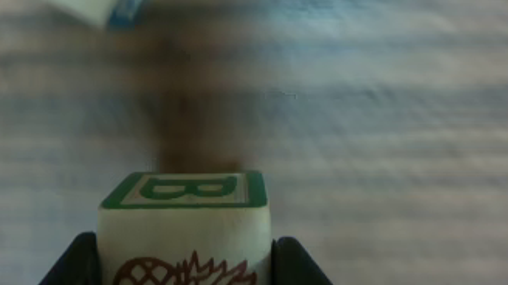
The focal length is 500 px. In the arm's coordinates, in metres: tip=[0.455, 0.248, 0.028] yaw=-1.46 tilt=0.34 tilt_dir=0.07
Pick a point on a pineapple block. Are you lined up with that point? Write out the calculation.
Pineapple block: pixel (183, 222)
Spot straight below the gripper: (203, 262)
Error right in the picture ≈ -0.004 m
Error up in the picture ≈ 0.012 m
Picture right, in the arm's axes = (cos(yaw), sin(yaw)) = (cos(-1.46), sin(-1.46)) = (0.111, -0.994)
Picture up, in the arm's axes = (-sin(yaw), cos(yaw)) = (0.994, 0.111)
Move = error right * picture right + error up * picture up = -0.004 * (0.111, -0.994) + 0.012 * (0.994, 0.111) = (0.011, 0.005) m
Goal = tip + move = (0.455, 0.248) + (0.011, 0.005) = (0.466, 0.253) m
Distance to move = sqrt(0.011^2 + 0.005^2) = 0.012 m
Lined up (within 0.02 m)? 0.012 < 0.02, so yes
